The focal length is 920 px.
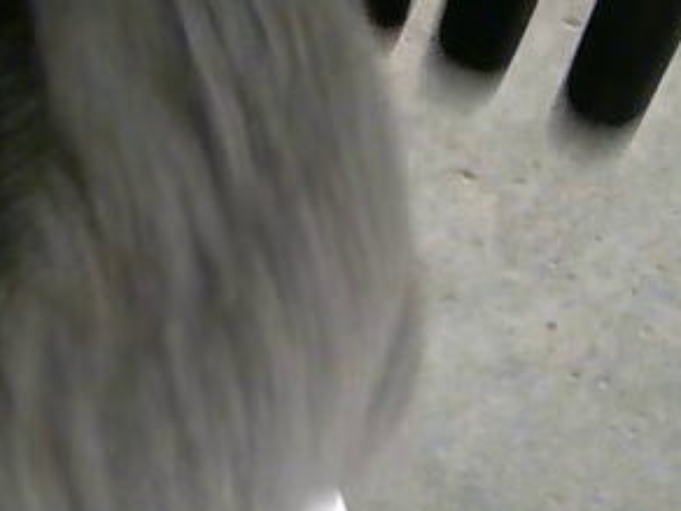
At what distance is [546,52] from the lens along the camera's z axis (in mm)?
514

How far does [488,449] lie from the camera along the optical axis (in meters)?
0.596

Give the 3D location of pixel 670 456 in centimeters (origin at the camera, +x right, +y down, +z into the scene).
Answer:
(21.5, 13.2, 62.5)

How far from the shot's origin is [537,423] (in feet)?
1.957

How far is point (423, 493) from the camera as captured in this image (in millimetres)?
599

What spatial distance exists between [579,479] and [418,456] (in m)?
0.113

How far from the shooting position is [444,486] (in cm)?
60.0

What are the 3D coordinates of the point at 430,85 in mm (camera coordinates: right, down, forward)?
(48, -92, 506)

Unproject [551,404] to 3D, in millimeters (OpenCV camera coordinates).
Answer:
(131, 94, 593)

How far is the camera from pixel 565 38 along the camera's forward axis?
0.513 m

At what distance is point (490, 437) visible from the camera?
1.947 feet

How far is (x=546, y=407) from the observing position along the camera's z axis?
0.593 meters

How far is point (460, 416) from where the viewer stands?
1.915 ft
